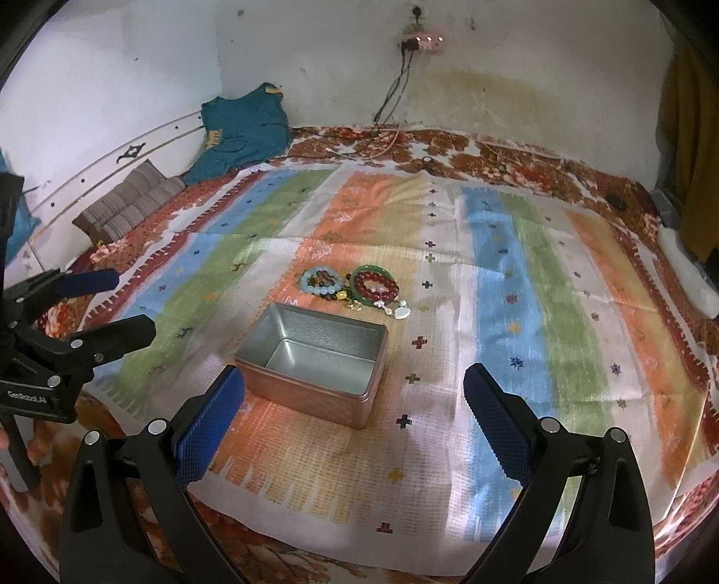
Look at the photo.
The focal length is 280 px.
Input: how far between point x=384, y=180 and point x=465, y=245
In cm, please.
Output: Roughly 33.2 cm in a straight line.
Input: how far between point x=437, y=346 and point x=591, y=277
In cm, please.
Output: Roughly 41.4 cm in a straight line.
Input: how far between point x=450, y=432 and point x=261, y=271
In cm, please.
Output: Roughly 37.7 cm in a straight line.
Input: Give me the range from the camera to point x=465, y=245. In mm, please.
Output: Somewhere near 492 mm.
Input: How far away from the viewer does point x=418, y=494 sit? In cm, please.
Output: 19.5 cm or so.
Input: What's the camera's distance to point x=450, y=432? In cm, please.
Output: 24.7 cm, roughly.
